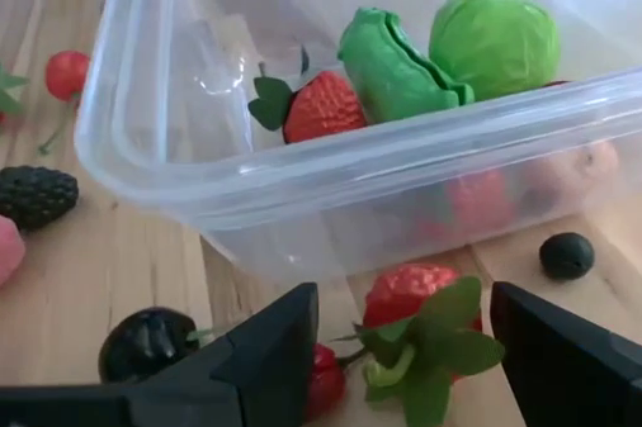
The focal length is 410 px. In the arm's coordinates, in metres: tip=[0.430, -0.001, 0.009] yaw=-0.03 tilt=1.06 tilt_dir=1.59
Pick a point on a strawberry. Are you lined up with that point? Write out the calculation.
Strawberry: at (416, 304)
Where the gripper would land, going straight down: (411, 299)
Error right in the image: about 0.001 m
Error up in the image: about -0.003 m
Image right, in the arm's axes = (cos(yaw), sin(yaw)) = (cos(-0.03), sin(-0.03)) = (1.000, -0.030)
Image up, in the arm's axes = (-sin(yaw), cos(yaw)) = (0.030, 1.000)
Move = error right * image right + error up * image up = 0.001 * (1.000, -0.030) + (-0.003) * (0.030, 1.000) = (0.001, -0.003) m
Target = tip + move = (0.430, -0.001) + (0.001, -0.003) = (0.431, -0.004) m
Length of the move = sqrt(0.001^2 + (-0.003)^2) = 0.003 m
Lined up (within 0.02 m)? 0.003 < 0.02, so yes
